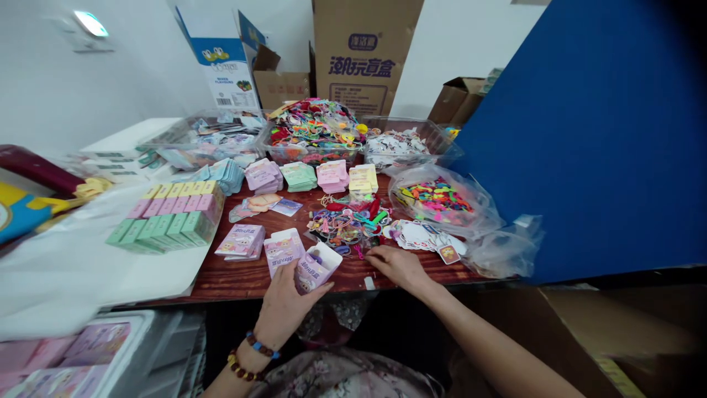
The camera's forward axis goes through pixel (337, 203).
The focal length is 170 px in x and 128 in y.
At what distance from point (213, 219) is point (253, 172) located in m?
0.21

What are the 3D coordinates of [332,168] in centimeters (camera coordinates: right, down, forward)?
(-1.6, -14.1, 53.0)

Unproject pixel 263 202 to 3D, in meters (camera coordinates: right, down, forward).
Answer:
(-0.219, -0.004, 0.514)

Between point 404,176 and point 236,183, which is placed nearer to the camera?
point 404,176

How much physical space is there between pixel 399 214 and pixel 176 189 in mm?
587

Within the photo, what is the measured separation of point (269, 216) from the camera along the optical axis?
47.7cm

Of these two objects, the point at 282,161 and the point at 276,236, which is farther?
the point at 282,161

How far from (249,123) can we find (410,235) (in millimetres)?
894

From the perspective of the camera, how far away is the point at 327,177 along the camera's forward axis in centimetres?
50.9

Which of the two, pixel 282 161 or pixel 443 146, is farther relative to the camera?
pixel 443 146

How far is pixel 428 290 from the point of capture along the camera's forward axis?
0.28m

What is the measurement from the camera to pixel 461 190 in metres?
0.48

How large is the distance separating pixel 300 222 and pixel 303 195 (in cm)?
13.2

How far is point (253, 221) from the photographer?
18.35 inches

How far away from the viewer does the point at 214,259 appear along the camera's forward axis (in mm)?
380

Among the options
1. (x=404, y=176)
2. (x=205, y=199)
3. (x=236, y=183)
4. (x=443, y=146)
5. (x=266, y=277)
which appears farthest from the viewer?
(x=443, y=146)

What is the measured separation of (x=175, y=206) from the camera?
0.38m

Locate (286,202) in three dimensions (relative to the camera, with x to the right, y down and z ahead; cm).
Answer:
(-15.4, -0.5, 52.3)

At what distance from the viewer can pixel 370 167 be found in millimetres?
563

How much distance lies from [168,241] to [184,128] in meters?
0.64

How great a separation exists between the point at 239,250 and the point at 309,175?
0.33 m

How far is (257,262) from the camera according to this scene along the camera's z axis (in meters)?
0.38

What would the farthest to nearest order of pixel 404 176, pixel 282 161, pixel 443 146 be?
pixel 443 146 → pixel 282 161 → pixel 404 176
